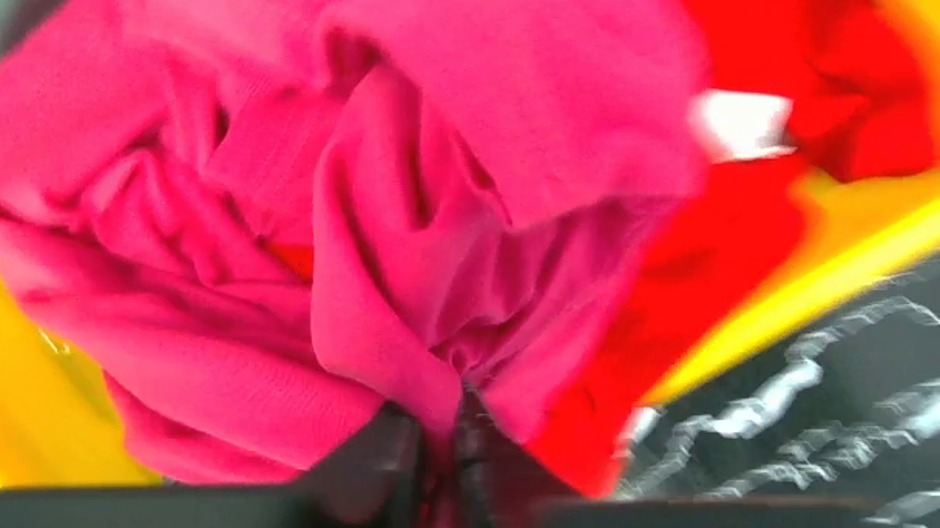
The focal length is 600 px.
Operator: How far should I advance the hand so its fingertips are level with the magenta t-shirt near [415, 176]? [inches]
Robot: approximately 1.0 inches
